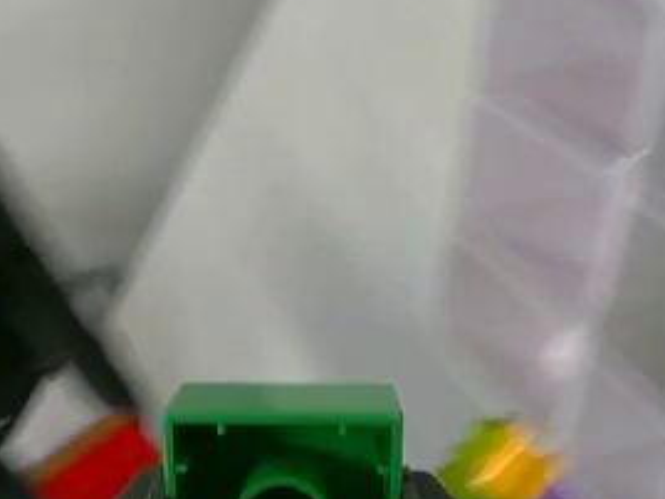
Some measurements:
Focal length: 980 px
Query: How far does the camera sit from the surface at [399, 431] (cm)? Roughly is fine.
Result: Roughly 12 cm.
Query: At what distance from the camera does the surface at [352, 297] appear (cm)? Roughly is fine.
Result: It's 59 cm away.
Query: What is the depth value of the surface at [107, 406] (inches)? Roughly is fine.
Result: The camera is 12 in from the surface at [107, 406].
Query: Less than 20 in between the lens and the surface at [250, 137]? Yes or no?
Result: no
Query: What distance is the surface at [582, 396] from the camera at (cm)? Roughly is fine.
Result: 32 cm or so.
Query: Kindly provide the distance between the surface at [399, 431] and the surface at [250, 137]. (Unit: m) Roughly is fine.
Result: Around 0.65 m, point to point.
